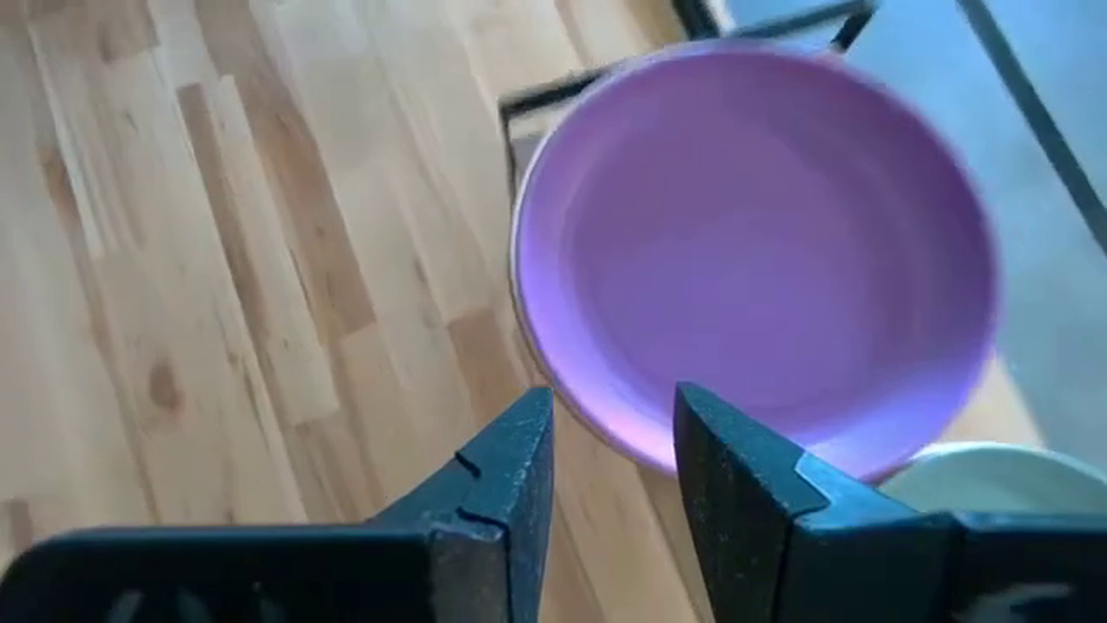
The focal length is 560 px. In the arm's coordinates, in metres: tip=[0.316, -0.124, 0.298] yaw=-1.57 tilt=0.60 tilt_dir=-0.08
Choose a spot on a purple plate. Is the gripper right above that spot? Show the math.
Purple plate: pixel (753, 260)
Going straight down, the gripper lands at: (576, 429)
Gap right in the image ≈ 0.080 m
Gap up in the image ≈ 0.075 m
Image right, in the arm's axes = (cos(yaw), sin(yaw)) = (cos(-1.57), sin(-1.57)) = (0.001, -1.000)
Image up, in the arm's axes = (-sin(yaw), cos(yaw)) = (1.000, 0.001)
Move = gap right * image right + gap up * image up = 0.080 * (0.001, -1.000) + 0.075 * (1.000, 0.001) = (0.075, -0.080) m
Target = tip + move = (0.316, -0.124) + (0.075, -0.080) = (0.391, -0.204) m
Distance to move = sqrt(0.075^2 + (-0.080)^2) = 0.110 m
Lined up (within 0.02 m)? 0.110 >= 0.02, so no
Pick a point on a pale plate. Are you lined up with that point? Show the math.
Pale plate: pixel (986, 476)
Going straight down, the gripper lands at: (576, 429)
Gap right in the image ≈ 0.187 m
Gap up in the image ≈ -0.019 m
Image right, in the arm's axes = (cos(yaw), sin(yaw)) = (cos(-1.57), sin(-1.57)) = (0.001, -1.000)
Image up, in the arm's axes = (-sin(yaw), cos(yaw)) = (1.000, 0.001)
Move = gap right * image right + gap up * image up = 0.187 * (0.001, -1.000) + (-0.019) * (1.000, 0.001) = (-0.019, -0.187) m
Target = tip + move = (0.316, -0.124) + (-0.019, -0.187) = (0.297, -0.311) m
Distance to move = sqrt((-0.019)^2 + (-0.187)^2) = 0.188 m
Lined up (within 0.02 m)? 0.188 >= 0.02, so no
